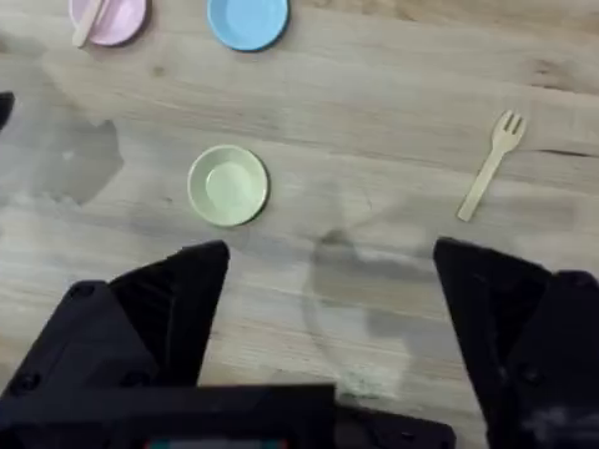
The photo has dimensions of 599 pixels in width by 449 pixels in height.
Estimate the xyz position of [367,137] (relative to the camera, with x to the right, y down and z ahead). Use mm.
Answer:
(66, -85, 440)

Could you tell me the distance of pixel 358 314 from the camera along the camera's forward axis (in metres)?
0.443

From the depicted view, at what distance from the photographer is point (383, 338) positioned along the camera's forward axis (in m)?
0.440

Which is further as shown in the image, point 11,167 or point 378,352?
point 11,167

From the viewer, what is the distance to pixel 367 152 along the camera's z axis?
17.33 inches

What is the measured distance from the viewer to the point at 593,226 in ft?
1.349

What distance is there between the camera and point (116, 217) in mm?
475

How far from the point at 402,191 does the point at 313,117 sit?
0.113 meters

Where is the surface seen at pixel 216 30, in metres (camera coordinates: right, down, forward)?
(-0.081, -0.190, 0.449)

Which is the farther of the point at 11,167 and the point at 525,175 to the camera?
the point at 11,167

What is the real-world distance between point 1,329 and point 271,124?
13.82 inches

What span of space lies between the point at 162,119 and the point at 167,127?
1.0cm

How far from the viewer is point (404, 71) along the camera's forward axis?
0.434m

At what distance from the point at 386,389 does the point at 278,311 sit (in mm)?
129

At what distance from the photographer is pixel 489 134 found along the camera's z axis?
1.390 ft

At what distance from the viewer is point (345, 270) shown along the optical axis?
0.444m

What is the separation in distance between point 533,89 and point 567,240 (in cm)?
14.6

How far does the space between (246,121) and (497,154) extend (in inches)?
9.61

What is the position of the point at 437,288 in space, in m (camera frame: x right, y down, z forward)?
(0.132, 0.062, 0.432)

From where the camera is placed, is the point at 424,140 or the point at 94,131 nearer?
the point at 424,140

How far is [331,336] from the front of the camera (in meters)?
0.447
